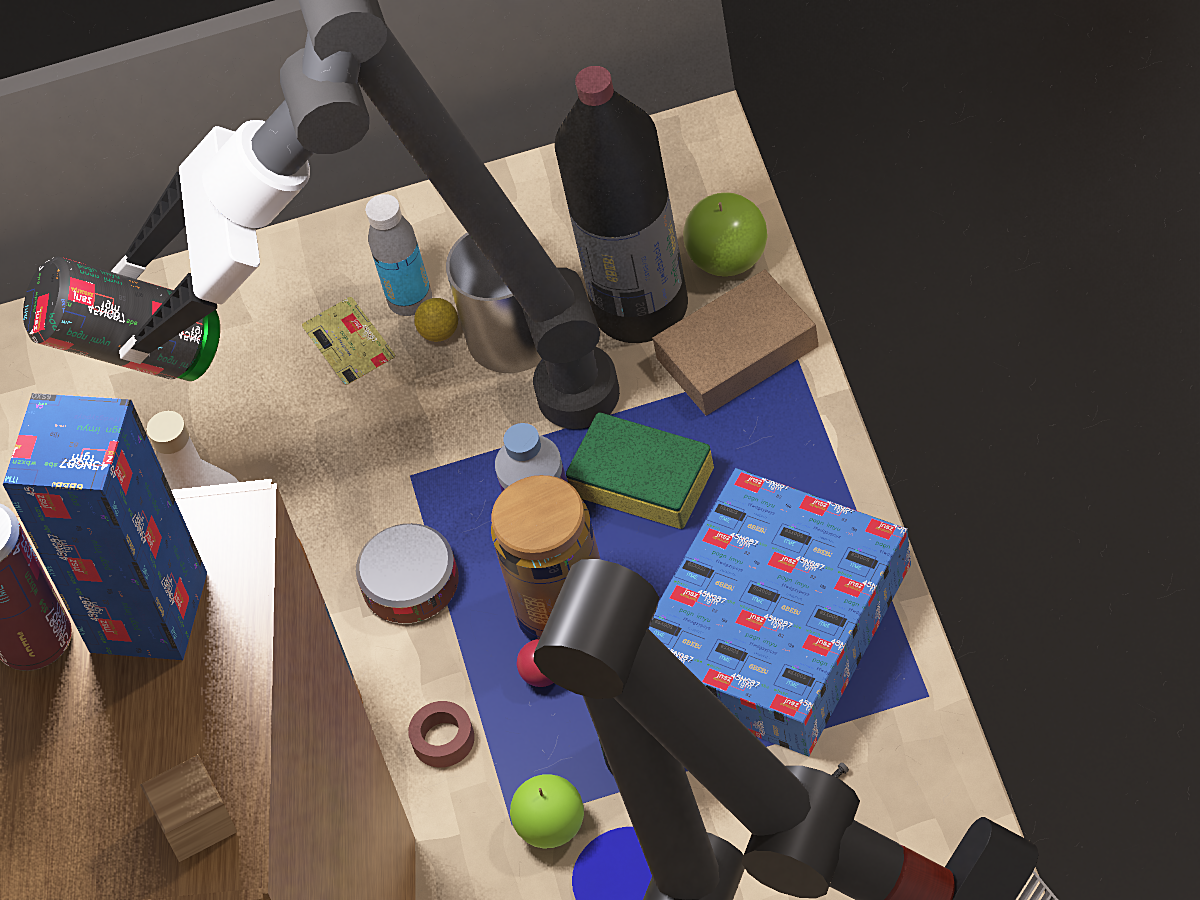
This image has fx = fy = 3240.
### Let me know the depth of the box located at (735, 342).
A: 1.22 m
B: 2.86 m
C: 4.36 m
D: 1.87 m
B

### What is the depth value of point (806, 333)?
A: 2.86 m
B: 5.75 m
A

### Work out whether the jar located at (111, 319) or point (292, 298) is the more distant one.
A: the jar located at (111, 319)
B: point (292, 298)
B

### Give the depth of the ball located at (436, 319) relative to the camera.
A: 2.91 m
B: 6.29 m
A

